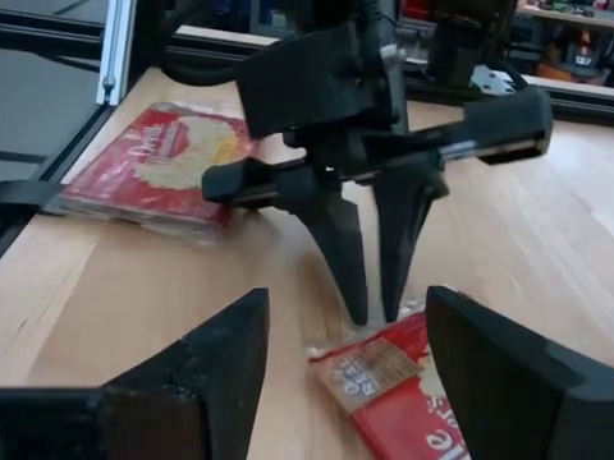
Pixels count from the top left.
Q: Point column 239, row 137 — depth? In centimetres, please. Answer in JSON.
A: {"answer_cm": 33.5}
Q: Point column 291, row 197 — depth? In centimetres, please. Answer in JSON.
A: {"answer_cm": 22.9}
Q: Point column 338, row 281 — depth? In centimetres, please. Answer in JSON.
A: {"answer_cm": 21.9}
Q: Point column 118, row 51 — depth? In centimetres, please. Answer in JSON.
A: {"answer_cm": 38.4}
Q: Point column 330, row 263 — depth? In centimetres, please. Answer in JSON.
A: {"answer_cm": 22.0}
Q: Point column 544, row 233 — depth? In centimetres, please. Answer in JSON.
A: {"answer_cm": 31.3}
